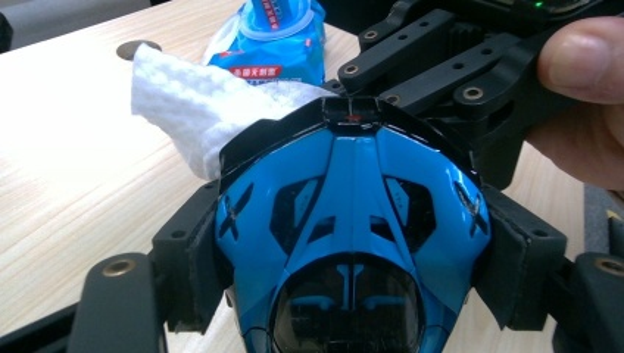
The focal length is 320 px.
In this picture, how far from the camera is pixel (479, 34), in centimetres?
11.3cm
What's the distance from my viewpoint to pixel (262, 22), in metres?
0.316m
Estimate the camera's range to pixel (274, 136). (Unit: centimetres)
7.1cm
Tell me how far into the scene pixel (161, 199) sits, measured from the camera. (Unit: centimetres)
25.6cm
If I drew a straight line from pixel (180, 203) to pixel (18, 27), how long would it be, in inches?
62.0in
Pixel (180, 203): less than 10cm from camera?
no
